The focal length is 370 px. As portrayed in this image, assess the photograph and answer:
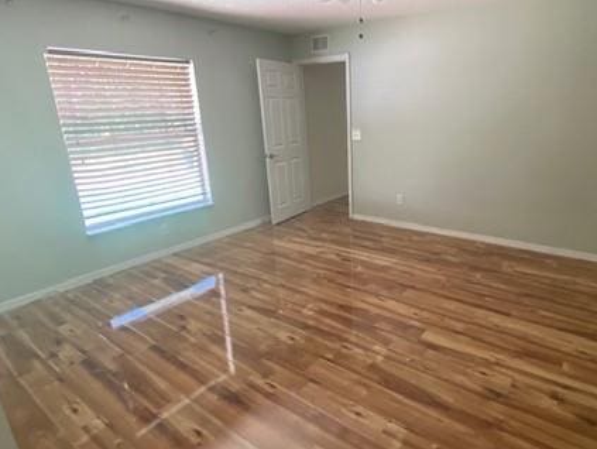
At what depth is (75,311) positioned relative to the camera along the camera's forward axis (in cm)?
330

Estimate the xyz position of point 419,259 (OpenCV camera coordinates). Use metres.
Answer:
(1.30, 0.36, 3.76)

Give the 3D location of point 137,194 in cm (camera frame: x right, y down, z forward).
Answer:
(-161, -31, 414)

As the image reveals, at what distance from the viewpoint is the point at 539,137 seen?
11.3ft

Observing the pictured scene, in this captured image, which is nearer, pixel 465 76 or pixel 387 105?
pixel 465 76

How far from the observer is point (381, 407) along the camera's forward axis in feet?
6.28

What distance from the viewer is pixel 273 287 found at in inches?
134

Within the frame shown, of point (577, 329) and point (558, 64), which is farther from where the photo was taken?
point (558, 64)

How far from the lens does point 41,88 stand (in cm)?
338

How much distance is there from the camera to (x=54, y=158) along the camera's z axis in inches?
138

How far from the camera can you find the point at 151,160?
4.18 metres

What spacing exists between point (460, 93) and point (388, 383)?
3231 mm

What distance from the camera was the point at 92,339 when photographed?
9.34 feet

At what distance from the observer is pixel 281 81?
201 inches

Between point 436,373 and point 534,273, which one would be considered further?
point 534,273

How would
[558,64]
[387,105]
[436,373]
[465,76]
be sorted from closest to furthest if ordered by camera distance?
[436,373], [558,64], [465,76], [387,105]

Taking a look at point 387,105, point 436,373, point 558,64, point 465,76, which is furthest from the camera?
point 387,105

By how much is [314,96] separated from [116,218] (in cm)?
342

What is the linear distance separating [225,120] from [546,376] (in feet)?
13.6

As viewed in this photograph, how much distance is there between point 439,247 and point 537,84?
1923 millimetres

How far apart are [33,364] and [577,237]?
181 inches

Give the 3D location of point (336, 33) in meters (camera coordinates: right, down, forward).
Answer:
(0.54, -2.49, 4.82)

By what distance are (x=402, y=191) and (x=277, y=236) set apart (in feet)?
5.63
